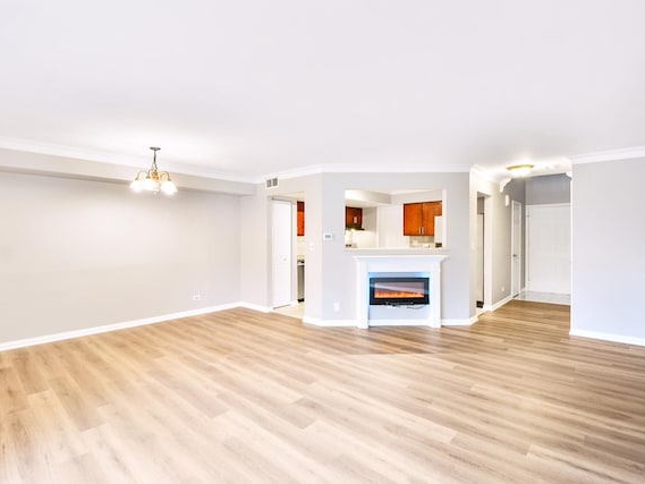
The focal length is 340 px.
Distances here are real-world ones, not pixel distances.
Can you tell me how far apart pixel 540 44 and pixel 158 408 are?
376 centimetres

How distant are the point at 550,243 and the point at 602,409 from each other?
5.72 m

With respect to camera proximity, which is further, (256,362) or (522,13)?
(256,362)

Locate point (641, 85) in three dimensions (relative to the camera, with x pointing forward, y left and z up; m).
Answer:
(2.67, -2.35, 1.15)

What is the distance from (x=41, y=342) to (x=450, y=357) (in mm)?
5254

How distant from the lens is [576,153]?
4774 millimetres

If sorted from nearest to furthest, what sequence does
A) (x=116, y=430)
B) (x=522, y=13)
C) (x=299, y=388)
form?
(x=522, y=13) → (x=116, y=430) → (x=299, y=388)

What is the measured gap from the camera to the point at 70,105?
2851mm

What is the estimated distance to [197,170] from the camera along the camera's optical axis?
5616 millimetres

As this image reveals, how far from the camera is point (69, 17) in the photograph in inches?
67.6

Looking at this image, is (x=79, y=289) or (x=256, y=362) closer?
(x=256, y=362)

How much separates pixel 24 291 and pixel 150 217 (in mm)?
1923

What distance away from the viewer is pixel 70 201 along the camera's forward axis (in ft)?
15.3

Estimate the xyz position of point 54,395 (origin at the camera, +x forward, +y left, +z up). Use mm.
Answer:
(3033, 2446, -1399)

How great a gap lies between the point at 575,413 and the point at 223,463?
278 centimetres

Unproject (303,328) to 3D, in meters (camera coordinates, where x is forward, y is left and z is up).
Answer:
(5.38, 0.31, -1.35)

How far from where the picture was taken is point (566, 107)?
308 cm

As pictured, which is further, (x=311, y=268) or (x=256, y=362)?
(x=311, y=268)

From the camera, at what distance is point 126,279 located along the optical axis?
5.25m

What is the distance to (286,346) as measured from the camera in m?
4.49

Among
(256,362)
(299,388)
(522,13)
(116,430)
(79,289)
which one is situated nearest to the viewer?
(522,13)

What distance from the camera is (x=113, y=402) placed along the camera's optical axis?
291 cm

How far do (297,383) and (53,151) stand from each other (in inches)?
158
